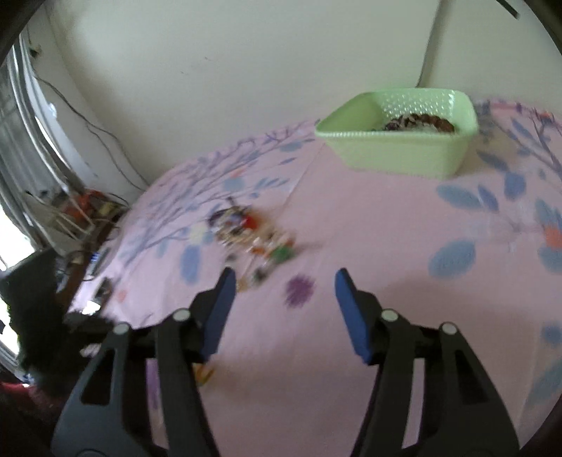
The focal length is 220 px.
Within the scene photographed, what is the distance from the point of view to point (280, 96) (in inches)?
13.63

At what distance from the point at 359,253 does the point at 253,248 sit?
10.1cm

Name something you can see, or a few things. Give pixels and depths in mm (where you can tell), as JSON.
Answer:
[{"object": "basket", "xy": [400, 151], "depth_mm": 166}, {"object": "brown beaded bracelet", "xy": [418, 121]}]

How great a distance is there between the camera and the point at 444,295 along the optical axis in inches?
4.04

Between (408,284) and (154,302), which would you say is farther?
(154,302)

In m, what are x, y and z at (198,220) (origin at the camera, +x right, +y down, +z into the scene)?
(-0.128, -0.003, 0.305)

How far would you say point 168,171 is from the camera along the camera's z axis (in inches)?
25.21

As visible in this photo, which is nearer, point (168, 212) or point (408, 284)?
point (408, 284)

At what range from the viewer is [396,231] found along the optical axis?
153 mm

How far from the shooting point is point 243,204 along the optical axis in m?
0.277

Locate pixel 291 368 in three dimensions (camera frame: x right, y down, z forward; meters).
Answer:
(0.005, 0.094, 0.116)

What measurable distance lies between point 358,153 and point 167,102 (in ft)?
1.588

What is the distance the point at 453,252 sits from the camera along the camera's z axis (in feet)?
0.382

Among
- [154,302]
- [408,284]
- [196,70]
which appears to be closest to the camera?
[408,284]

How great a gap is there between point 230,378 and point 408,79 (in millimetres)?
416

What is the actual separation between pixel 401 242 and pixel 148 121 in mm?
672

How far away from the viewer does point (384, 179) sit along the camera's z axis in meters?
0.198

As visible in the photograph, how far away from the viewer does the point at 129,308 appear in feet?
0.775
